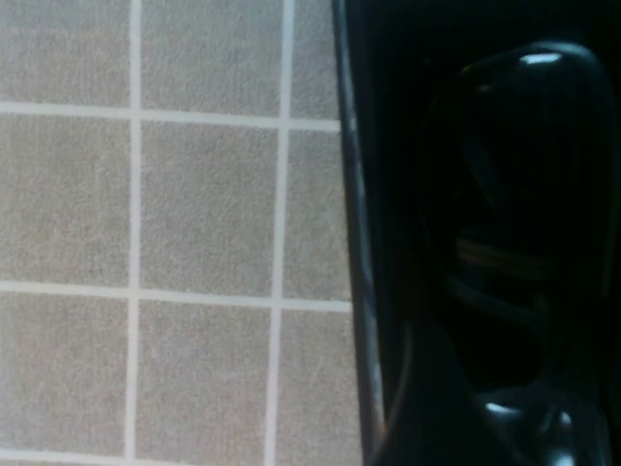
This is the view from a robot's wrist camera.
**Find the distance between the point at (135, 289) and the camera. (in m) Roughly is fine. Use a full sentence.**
The z-distance from the camera to the point at (135, 289) is 0.16 m.

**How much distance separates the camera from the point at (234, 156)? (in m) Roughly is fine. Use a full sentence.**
Seen from the camera, the point at (234, 156) lies at a depth of 0.16 m.

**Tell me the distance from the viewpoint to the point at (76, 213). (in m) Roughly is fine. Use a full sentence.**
The depth of the point at (76, 213) is 0.16 m.

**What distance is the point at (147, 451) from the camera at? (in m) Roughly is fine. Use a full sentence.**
By my estimate, the point at (147, 451) is 0.17 m from the camera.

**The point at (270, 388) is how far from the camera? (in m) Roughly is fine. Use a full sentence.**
The camera depth at the point at (270, 388) is 0.16 m.

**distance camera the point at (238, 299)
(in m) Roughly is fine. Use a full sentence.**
The estimated depth of the point at (238, 299) from the camera is 0.16 m.

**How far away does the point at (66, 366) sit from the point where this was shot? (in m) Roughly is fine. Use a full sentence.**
The point at (66, 366) is at a depth of 0.17 m.

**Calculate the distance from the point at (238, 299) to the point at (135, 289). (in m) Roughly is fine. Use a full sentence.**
The point at (238, 299) and the point at (135, 289) are 0.03 m apart.

